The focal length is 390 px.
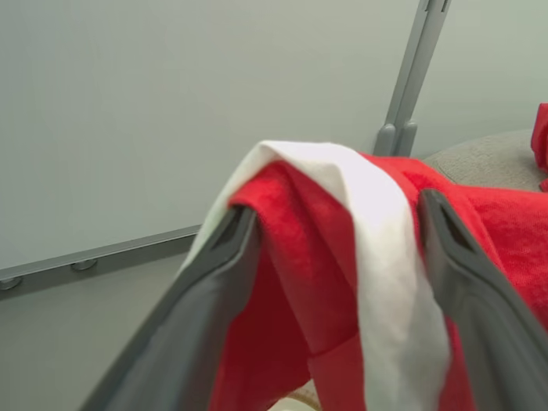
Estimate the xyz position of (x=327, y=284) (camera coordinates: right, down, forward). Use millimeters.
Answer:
(15, 21, 105)

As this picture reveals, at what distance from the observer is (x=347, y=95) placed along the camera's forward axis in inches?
26.07

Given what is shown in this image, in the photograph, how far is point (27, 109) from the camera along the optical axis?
1.546 ft

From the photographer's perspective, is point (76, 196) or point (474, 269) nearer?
point (474, 269)

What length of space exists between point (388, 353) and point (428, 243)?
1.12 inches

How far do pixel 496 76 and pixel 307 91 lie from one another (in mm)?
519

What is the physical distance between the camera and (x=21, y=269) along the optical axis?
1.975ft

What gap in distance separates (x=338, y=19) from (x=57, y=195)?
47.3 cm

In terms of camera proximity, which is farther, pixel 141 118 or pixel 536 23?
pixel 536 23

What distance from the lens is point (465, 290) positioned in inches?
2.79

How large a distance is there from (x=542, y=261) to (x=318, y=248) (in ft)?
0.224

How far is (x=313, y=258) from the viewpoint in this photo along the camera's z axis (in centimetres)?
10.4

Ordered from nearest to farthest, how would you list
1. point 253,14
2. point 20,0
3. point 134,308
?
point 20,0 → point 253,14 → point 134,308

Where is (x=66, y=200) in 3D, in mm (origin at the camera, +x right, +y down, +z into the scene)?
(-281, -8, 565)

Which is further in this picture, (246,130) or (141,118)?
(246,130)

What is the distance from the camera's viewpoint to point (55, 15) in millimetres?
421

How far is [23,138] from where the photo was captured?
48.8cm

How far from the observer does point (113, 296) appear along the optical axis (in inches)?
25.82

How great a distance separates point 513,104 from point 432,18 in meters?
0.450

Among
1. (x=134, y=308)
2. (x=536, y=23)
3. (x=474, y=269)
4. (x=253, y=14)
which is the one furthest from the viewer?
(x=536, y=23)

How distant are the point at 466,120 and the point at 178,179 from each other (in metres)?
0.681

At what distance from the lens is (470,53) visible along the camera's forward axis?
2.400ft

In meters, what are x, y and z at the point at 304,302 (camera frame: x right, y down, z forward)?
(0.009, 0.027, 0.108)
